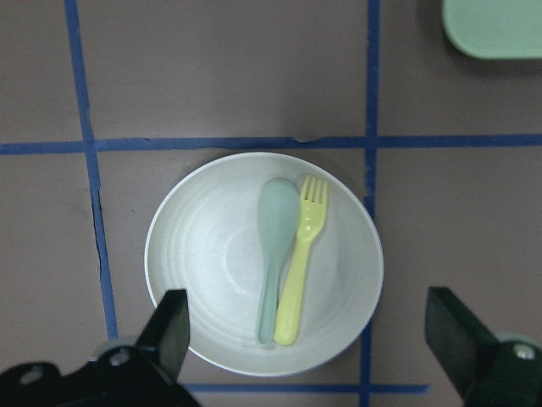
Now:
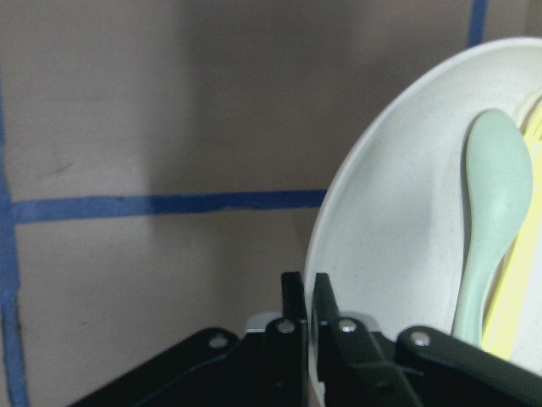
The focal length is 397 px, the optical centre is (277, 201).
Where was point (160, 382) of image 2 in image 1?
on the gripper
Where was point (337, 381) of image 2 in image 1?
on the gripper
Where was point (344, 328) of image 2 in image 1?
on the gripper
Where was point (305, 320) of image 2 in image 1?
on the gripper
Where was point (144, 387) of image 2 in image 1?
on the gripper
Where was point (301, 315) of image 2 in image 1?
on the gripper
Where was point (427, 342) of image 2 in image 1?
on the gripper
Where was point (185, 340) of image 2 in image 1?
on the gripper
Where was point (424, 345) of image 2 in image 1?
on the gripper
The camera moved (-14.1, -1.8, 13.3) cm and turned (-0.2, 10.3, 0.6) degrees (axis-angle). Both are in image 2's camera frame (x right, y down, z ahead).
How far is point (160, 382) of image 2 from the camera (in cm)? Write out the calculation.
In image 1: it moves with the camera, so can't triangulate
Depth by eye: about 9.1 cm
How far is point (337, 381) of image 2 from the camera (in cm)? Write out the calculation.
In image 1: it moves with the camera, so can't triangulate
Depth by eye: about 10.5 cm
